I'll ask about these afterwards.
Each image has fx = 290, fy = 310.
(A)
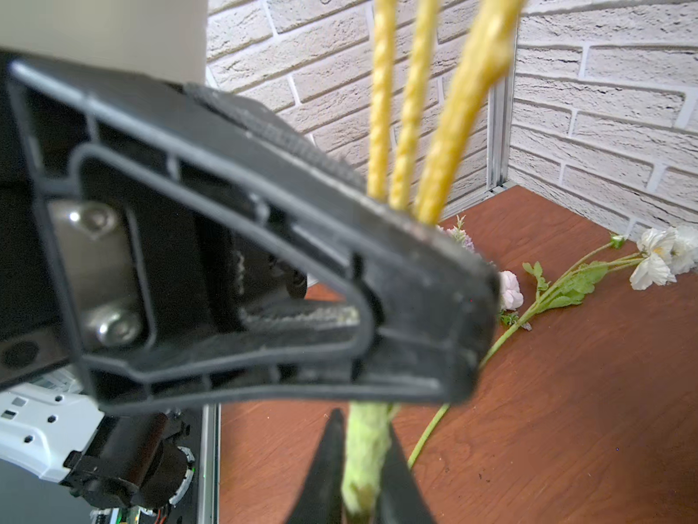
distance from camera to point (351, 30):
47.0 cm
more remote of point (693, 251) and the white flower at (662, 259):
Point (693, 251)
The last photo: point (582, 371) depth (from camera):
35.7 cm
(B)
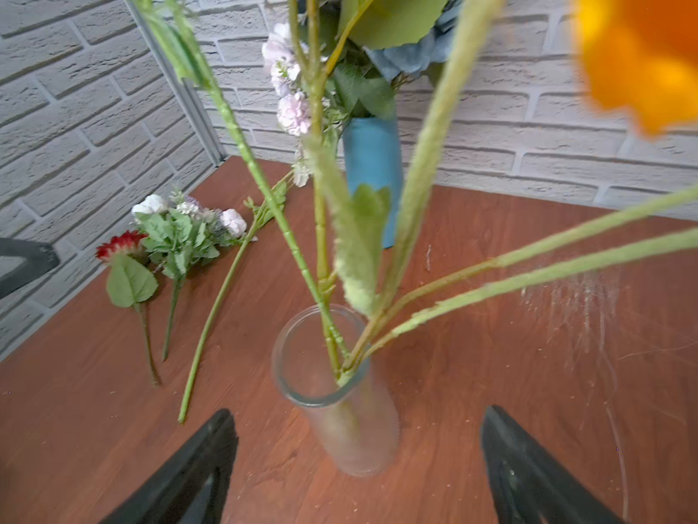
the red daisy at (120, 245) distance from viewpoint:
55.1 cm
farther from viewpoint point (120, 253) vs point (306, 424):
Point (120, 253)
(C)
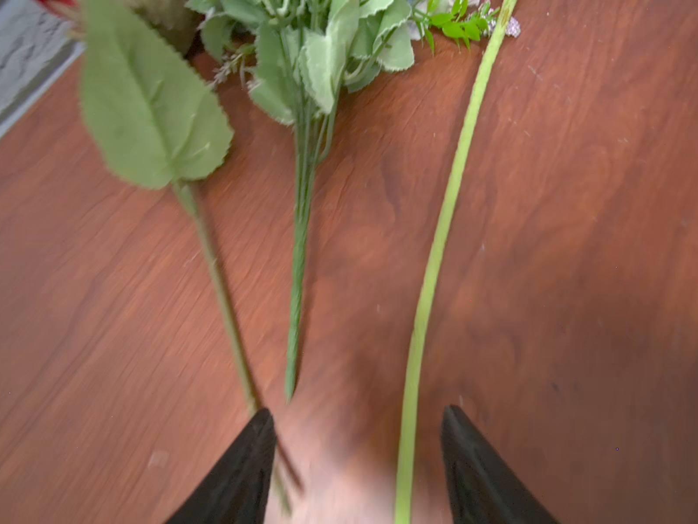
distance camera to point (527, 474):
12.6 cm
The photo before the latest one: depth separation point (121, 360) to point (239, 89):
22.3 cm
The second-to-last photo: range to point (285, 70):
30.5 cm
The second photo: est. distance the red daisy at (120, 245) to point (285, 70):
45.8 cm
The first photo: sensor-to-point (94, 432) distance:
31.1 cm
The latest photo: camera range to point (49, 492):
15.6 cm
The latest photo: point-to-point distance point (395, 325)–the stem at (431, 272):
3.1 cm
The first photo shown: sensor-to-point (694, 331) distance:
35.3 cm
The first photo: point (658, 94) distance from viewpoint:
38.6 cm
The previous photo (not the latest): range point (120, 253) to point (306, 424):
45.5 cm
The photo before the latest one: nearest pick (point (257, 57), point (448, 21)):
Point (448, 21)
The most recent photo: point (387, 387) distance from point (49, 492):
17.9 cm
